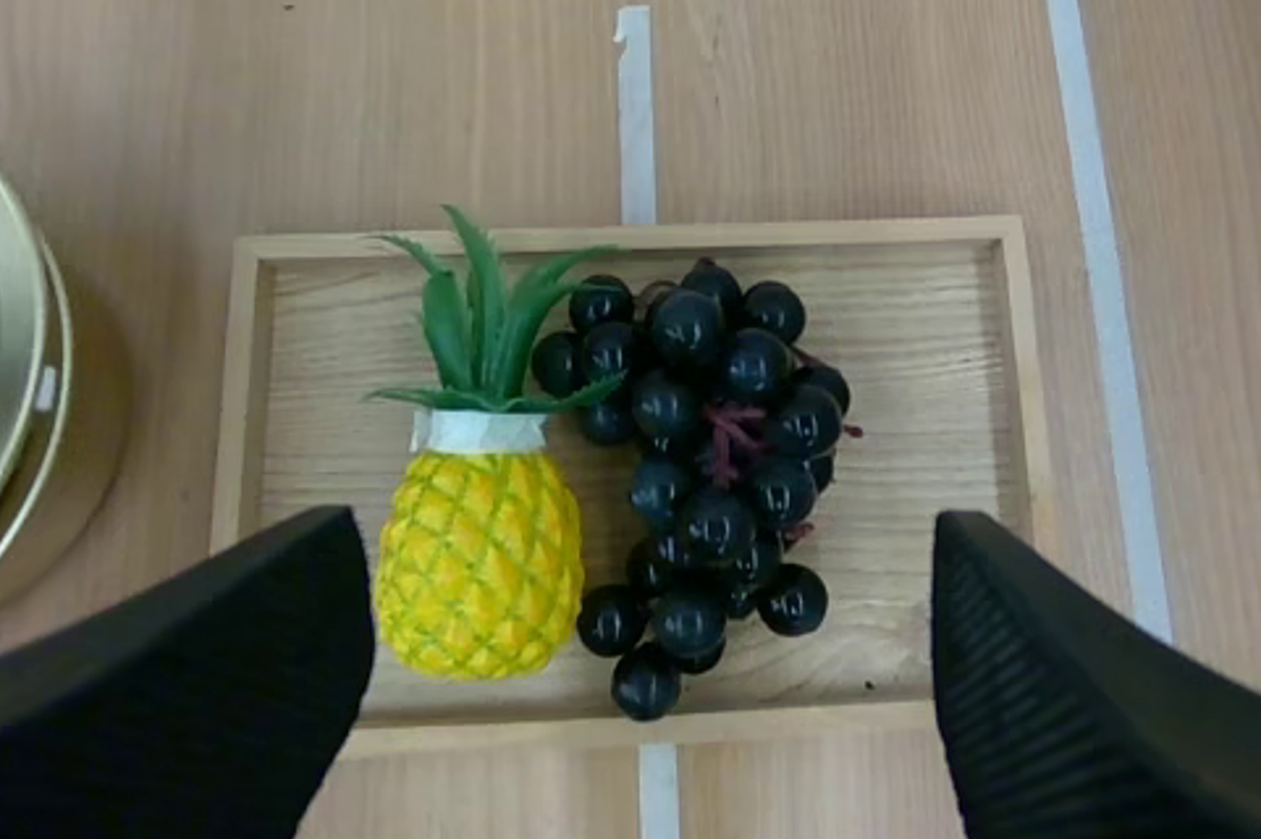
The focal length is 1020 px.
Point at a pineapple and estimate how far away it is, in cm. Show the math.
Position in the image: (481, 551)
Endpoints: (477, 676), (503, 284)
Size in pixels = √((503 − 477)² + (676 − 284)²) = 393 px
True size ≈ 10.8 cm
Distance from the camera = focal length × true size ÷ size in pixels = 1020 × 10.8 ÷ 393 = 28.0 cm
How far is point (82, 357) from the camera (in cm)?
30.4
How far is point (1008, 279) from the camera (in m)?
0.338
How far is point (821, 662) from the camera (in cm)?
32.2
